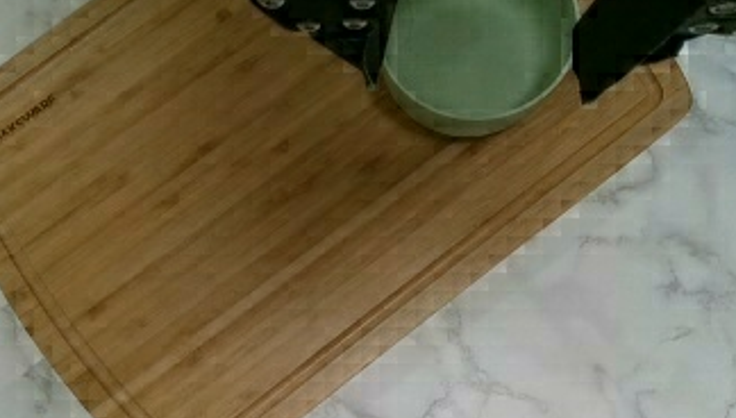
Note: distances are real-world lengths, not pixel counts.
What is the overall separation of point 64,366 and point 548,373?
0.292 m

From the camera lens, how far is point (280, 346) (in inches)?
16.62

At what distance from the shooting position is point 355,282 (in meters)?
0.428

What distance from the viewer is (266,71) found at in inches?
17.92

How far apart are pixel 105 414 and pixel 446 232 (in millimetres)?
232

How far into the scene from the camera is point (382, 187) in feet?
1.438

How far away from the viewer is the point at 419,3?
44.6 cm

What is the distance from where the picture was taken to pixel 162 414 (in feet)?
1.360

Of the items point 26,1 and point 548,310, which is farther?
point 26,1

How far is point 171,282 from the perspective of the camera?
42.8cm

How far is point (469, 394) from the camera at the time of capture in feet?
1.399

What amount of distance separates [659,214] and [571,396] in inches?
4.94

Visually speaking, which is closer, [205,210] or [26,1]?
[205,210]

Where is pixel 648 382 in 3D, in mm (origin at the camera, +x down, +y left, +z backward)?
(104, -168, -427)

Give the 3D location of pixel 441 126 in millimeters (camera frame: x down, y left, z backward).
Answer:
(-49, -43, -415)

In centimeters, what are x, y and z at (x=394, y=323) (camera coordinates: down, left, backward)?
(7.0, -1.6, -42.6)

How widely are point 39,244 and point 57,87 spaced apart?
105mm

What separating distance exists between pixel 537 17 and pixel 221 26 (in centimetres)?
20.3

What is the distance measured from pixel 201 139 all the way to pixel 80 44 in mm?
108

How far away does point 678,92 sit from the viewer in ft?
1.494
